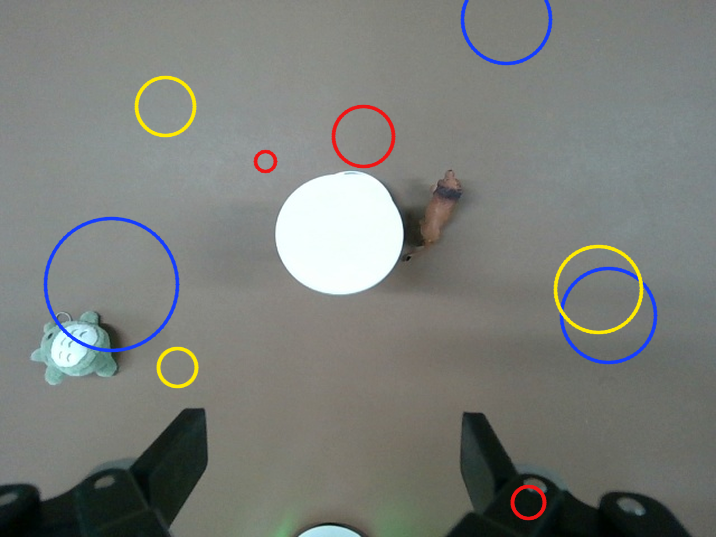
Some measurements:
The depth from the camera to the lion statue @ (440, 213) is 54.8 cm.
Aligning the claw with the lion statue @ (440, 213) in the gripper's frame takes 10.9 cm right and 10.4 cm up.
